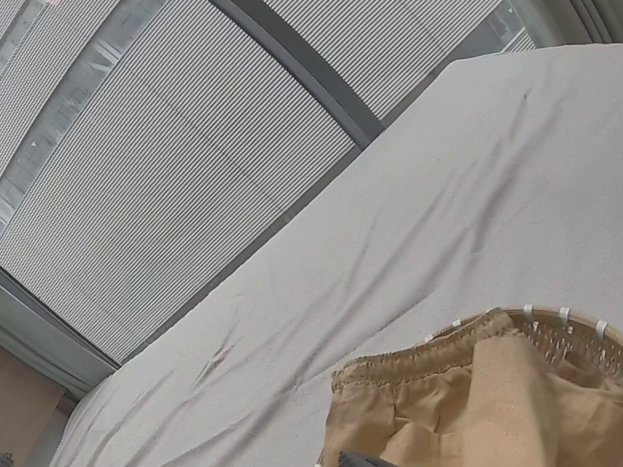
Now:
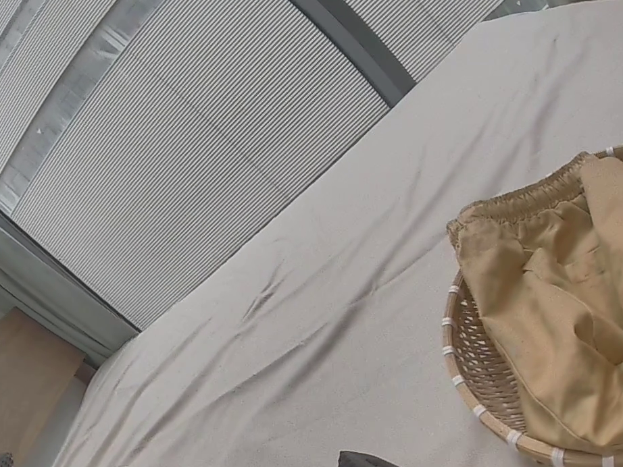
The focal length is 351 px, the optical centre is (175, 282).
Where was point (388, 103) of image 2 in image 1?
[358, 145]
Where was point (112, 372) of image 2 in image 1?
[88, 412]
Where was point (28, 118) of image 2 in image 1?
[4, 163]
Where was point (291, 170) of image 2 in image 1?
[259, 215]
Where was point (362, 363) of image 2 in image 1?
[273, 462]
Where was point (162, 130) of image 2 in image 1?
[132, 176]
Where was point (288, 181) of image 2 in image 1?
[256, 226]
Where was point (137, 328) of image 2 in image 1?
[116, 364]
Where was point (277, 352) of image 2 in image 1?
[213, 429]
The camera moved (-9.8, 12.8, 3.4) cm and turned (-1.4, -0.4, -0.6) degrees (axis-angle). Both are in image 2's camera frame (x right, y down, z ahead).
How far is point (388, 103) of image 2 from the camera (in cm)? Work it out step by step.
Same point in image 1: (358, 145)
Lens distortion: too large to triangulate
Depth ≈ 99.1 cm
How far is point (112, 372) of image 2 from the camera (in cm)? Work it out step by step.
Same point in image 1: (88, 412)
Lens distortion: too large to triangulate
Depth ≈ 127.7 cm
